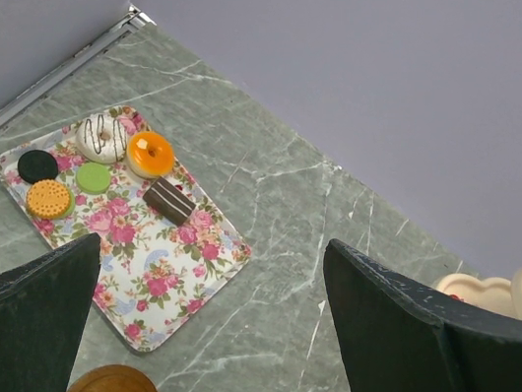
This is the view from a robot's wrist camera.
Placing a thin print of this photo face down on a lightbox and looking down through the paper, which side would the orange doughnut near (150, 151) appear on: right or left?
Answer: right
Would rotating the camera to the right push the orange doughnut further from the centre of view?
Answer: yes
